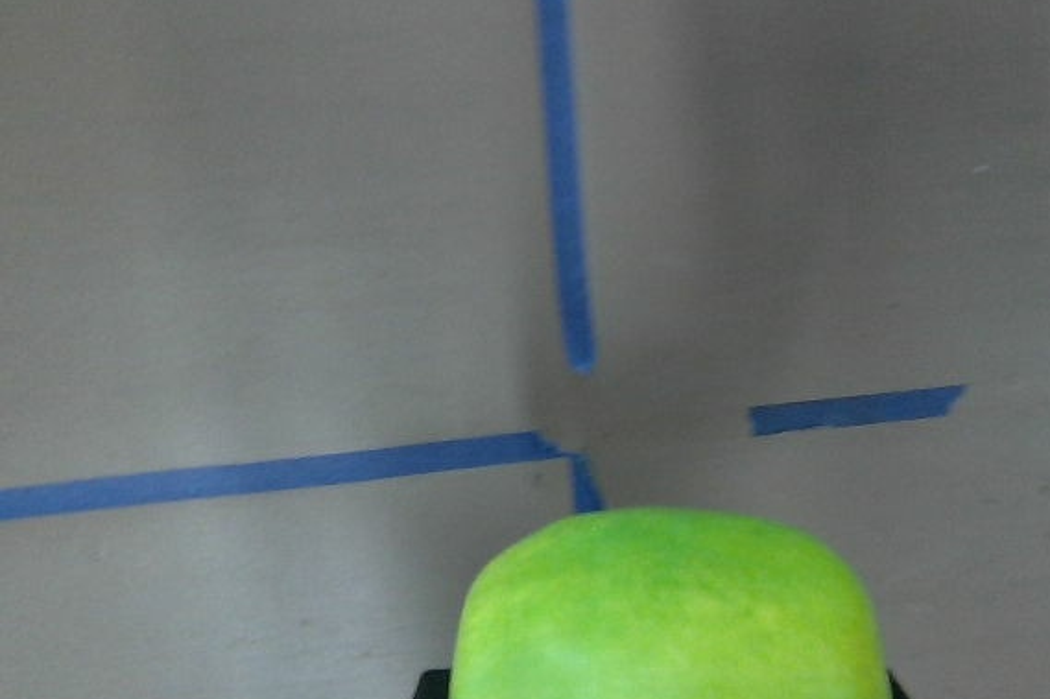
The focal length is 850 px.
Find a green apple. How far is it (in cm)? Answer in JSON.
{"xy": [670, 668], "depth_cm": 11.8}
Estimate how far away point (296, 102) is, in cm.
25.5
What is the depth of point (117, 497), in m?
0.269
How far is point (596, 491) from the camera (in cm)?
28.2
